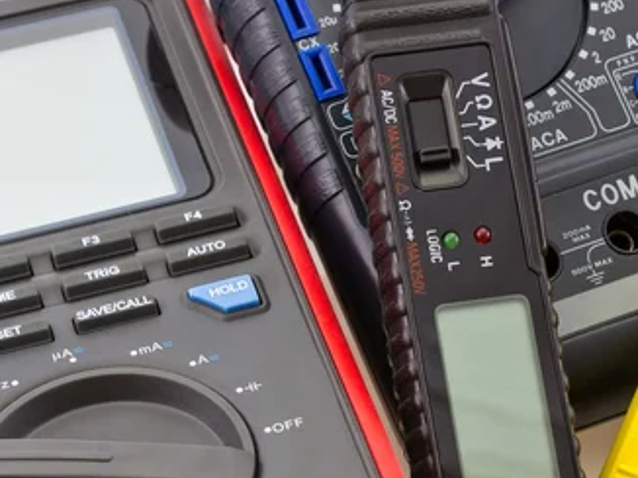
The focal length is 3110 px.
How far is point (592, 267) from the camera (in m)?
0.61
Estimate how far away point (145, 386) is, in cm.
56.3
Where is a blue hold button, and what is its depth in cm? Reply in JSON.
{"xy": [227, 294], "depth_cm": 57.0}
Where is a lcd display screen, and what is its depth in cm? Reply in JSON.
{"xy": [500, 414], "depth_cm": 56.1}
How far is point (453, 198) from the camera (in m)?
0.57
